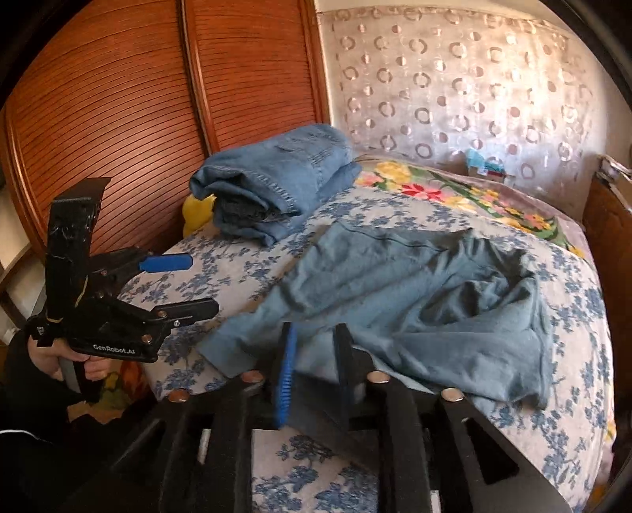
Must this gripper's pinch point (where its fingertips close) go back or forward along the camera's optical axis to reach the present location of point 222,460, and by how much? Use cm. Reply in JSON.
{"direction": "back", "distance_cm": 8.6}

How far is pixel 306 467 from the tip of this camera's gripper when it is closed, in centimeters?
10.4

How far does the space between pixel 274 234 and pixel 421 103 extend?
2.003 metres

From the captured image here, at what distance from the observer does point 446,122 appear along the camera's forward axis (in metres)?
1.506

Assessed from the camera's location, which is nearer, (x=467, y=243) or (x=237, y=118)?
(x=467, y=243)

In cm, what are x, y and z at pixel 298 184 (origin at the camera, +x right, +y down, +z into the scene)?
(-1.9, -10.9, 29.7)

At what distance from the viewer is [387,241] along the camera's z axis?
302 millimetres

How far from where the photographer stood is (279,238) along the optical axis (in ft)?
1.131

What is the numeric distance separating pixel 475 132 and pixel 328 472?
2195 millimetres

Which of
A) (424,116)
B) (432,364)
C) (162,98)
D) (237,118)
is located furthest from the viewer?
(424,116)

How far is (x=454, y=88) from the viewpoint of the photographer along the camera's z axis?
1.267m

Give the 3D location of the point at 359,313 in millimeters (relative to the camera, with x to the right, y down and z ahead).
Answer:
(41, 40, 218)

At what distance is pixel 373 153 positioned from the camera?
207.9 centimetres

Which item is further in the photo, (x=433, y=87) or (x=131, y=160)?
(x=433, y=87)

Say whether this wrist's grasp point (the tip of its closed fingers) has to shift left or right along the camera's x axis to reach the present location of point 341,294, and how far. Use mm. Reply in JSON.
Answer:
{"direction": "right", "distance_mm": 26}

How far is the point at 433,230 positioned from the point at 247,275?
0.875 feet

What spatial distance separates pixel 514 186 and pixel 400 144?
1.067 meters

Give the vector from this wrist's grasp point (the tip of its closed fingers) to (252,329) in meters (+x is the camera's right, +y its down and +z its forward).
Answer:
(-0.060, 0.020, 0.094)

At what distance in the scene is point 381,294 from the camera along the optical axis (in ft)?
0.761

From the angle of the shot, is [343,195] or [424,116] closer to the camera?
[343,195]

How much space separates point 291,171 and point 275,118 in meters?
0.903

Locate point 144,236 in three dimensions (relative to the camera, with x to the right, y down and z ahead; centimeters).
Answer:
(-59.3, -11.9, 70.1)

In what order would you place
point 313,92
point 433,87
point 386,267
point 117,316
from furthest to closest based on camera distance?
point 433,87
point 313,92
point 386,267
point 117,316

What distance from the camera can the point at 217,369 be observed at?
0.659 ft

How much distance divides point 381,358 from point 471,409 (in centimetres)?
11.8

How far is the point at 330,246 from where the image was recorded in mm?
310

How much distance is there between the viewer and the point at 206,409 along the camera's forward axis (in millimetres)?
62
